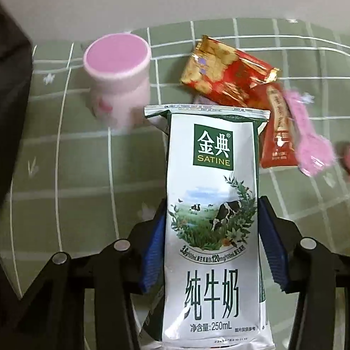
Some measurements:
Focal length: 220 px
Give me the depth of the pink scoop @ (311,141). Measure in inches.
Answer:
7.6 inches or so.
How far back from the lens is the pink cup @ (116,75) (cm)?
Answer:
Around 12.3 centimetres.
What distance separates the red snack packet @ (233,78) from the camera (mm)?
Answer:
I'd say 182 millimetres.
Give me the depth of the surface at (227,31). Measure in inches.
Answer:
About 7.4 inches from the camera.
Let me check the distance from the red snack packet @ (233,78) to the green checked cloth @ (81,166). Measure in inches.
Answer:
About 6.1 inches.
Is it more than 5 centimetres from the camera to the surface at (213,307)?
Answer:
yep
